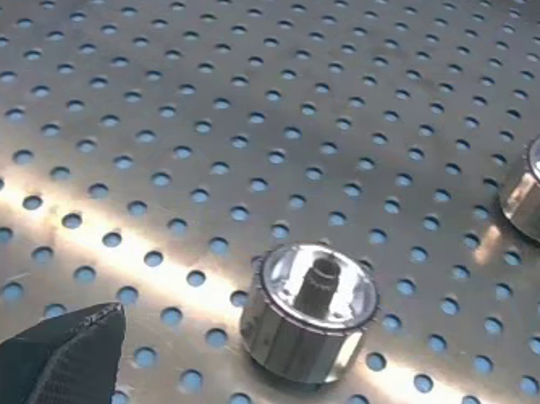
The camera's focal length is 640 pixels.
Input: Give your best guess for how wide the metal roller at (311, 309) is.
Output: About 3.3 cm
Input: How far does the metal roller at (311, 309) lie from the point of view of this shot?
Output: About 17.7 cm
